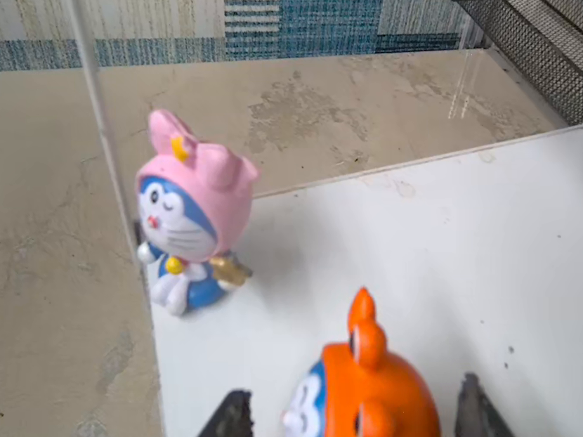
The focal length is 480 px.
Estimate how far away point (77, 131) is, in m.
0.428
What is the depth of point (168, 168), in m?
0.112
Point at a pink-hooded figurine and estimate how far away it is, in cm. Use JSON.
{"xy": [192, 184], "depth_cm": 11.1}
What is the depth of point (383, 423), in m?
0.076
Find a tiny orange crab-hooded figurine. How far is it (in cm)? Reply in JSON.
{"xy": [360, 418], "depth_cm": 7.7}
